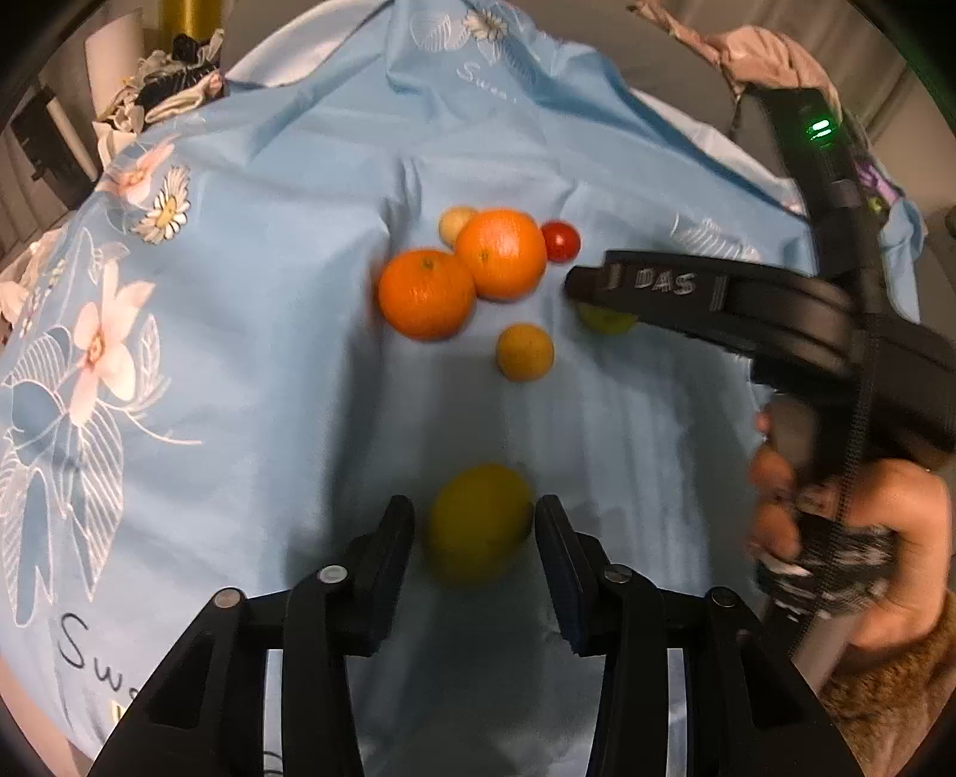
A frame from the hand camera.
Query: Which has the larger depth value, the blue floral cloth or the red tomato?
Result: the red tomato
Query: Quick check: how far is the yellow lemon seen at column 481, row 523 from the blue floral cloth seen at column 238, row 358 (centimetres)?
Result: ~12.7 centimeters
Query: Given the small orange fruit and the yellow lemon, return the one closer to the camera.
Result: the yellow lemon
Query: Determine the physical width of the small orange fruit. Use centimetres.
Result: ~2.6 centimeters
Query: Distance, the small orange fruit seen at column 524, row 352 to the red tomato seen at column 561, row 240 (centimetres)?
Result: ~8.7 centimeters
